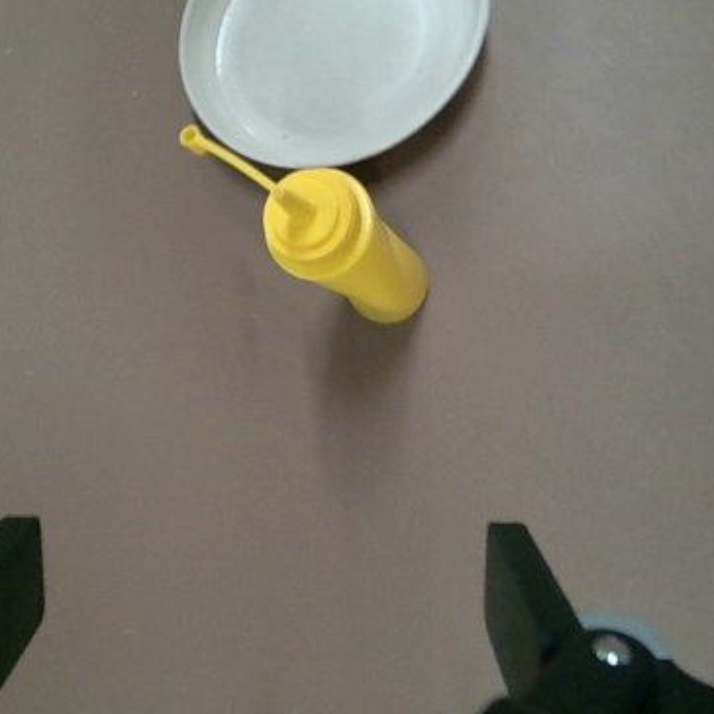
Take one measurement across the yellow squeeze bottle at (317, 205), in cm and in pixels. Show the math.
Physical size ≈ 4.3 cm
Opposite edges: (267, 246), (351, 179)
Size in the image = √((351 − 267)² + (246 − 179)²) = 107 px
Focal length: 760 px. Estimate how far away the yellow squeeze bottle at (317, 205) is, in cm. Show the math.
Distance from the camera = focal length × physical size ÷ size in the image = 760 × 4.3 ÷ 107 = 30.5 cm
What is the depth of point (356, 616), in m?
0.397
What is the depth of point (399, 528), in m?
0.401
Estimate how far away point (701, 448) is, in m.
0.370
